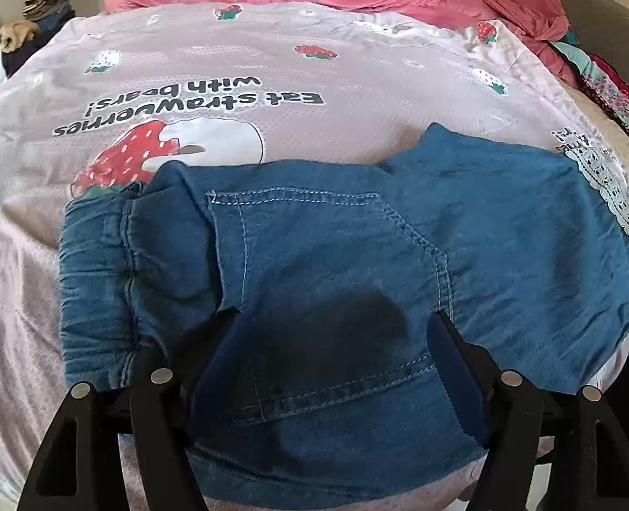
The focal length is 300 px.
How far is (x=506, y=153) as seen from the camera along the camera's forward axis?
0.228m

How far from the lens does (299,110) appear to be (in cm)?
24.5

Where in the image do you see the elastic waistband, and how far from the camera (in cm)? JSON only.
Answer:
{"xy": [94, 273], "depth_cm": 9.4}

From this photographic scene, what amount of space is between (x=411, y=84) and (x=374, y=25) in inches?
11.80

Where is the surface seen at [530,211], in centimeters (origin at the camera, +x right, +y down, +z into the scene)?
(16.5, -3.2, 18.8)

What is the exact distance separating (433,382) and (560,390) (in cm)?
8.8

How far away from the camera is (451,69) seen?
0.382 meters

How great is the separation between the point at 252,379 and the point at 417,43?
0.592 metres

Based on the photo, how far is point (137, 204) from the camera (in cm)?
11.3

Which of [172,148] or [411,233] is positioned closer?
[411,233]

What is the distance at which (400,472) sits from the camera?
92 millimetres

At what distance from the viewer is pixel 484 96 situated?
1.142ft

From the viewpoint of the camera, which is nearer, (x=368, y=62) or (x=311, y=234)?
(x=311, y=234)

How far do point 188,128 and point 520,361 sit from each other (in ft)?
0.907

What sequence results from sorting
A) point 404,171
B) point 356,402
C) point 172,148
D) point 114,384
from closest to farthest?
point 114,384 < point 356,402 < point 404,171 < point 172,148

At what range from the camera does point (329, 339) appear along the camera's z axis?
118 mm

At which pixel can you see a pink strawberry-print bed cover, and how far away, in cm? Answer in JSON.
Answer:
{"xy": [237, 75], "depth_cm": 26.6}

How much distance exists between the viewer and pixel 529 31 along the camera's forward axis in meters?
0.675

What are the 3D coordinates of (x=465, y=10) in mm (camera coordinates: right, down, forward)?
(461, -770, 632)
